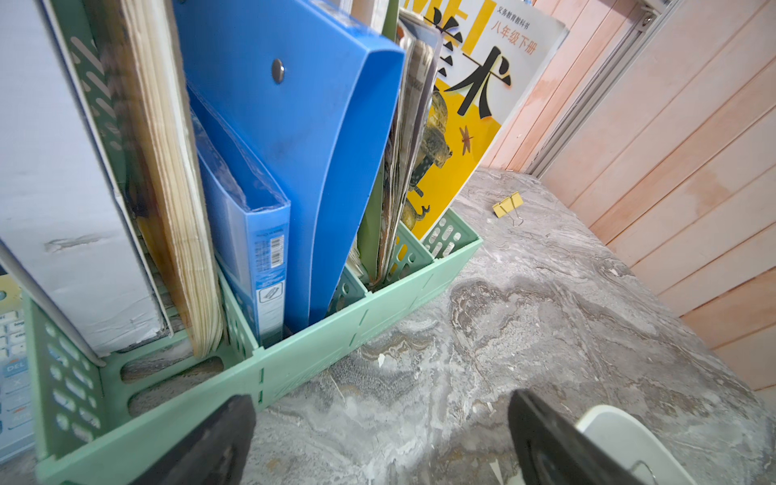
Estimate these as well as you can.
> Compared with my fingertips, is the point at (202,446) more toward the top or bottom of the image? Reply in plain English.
The point at (202,446) is closer to the bottom edge than the fingertips.
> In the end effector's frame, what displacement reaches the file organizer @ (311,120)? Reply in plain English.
I can touch the file organizer @ (311,120) with my fingertips by moving 0.026 meters left, 0.082 meters up and 0.050 meters forward.
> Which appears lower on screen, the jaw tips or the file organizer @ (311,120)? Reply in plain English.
The jaw tips are lower in the picture.
